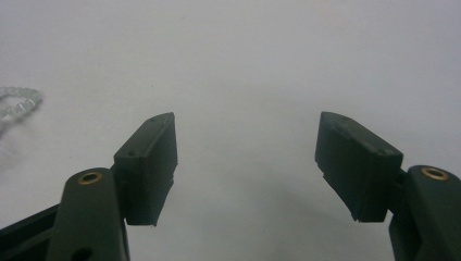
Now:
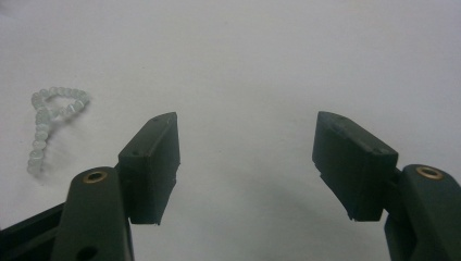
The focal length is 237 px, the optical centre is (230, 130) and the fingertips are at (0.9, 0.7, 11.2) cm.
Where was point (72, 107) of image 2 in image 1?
[21, 105]
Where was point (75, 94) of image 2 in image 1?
[26, 93]
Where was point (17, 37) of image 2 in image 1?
out of view
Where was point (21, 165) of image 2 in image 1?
out of view
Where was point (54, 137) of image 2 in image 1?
[3, 137]
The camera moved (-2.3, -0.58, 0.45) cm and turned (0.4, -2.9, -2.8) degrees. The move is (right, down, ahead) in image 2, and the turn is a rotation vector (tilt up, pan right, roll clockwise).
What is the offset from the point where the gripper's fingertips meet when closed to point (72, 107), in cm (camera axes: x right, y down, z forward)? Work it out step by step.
Match in image 1: (21, 105)
Lens distortion: small
Corrected for the turn = (21, 105) rotated by (-0.4, 2.9, 2.8) degrees = (43, 98)
Shift in x = 43 - 72 = -29 px
Pixels from centre = 43 - 230 = -187 px
Depth = (focal length * move right - pixels from centre * move ahead) / shift = (237 * (-2.3) - (-187) * 0.45) / (-29) = (-545.1 - (-84.15)) / (-29) = -460.95 / (-29) = 15.9 cm
Right of the camera = (x - centre x) * depth / focal length = (72 - 230) * 15.9 / 237 = -10.6 cm
Down from the camera = (y - centre y) * depth / focal length = (107 - 130) * 15.9 / 237 = -1.5 cm
Offset = (right, down, depth) - fingertips = (-10.6, -1.5, 15.9) - (0.9, 0.7, 11.2) = (-11.5, -2.2, 4.7) cm
Would the fingertips close on that exact spot? no
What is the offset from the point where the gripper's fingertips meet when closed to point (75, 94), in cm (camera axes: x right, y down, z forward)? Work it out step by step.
Match in image 1: (26, 93)
Lens distortion: small
Corrected for the turn = (26, 93) rotated by (-0.4, 2.9, 2.8) degrees = (48, 87)
Shift in x = 48 - 75 = -27 px
Pixels from centre = 48 - 230 = -182 px
Depth = (focal length * move right - pixels from centre * move ahead) / shift = (237 * (-2.3) - (-182) * 0.45) / (-27) = (-545.1 - (-81.9)) / (-27) = -463.2 / (-27) = 17.2 cm
Right of the camera = (x - centre x) * depth / focal length = (75 - 230) * 17.2 / 237 = -11.2 cm
Down from the camera = (y - centre y) * depth / focal length = (94 - 130) * 17.2 / 237 = -2.6 cm
Offset = (right, down, depth) - fingertips = (-11.2, -2.6, 17.2) - (0.9, 0.7, 11.2) = (-12.1, -3.3, 6.0) cm
Would the fingertips close on that exact spot? no
